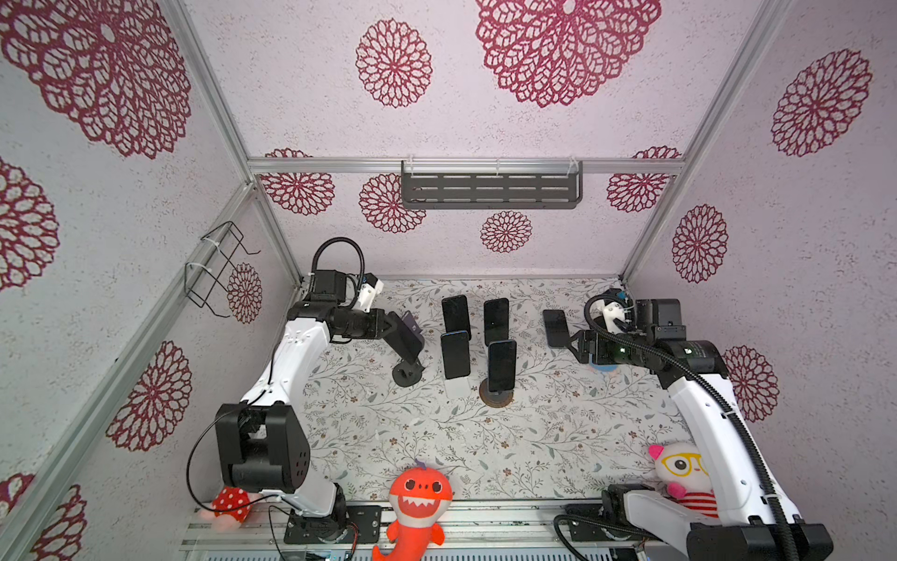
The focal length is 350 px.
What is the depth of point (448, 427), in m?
0.897
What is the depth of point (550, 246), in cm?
119.6
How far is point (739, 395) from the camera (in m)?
0.810
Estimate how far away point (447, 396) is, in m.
0.948
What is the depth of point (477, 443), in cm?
87.2
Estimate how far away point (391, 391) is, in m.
0.960
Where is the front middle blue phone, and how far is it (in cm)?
(455, 345), 88.0 cm
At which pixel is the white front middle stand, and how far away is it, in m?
(458, 388), 0.958 m
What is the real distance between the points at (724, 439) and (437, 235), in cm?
91.2
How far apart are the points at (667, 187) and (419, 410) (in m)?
0.952
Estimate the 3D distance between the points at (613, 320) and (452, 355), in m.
0.398
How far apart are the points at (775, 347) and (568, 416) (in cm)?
45.8
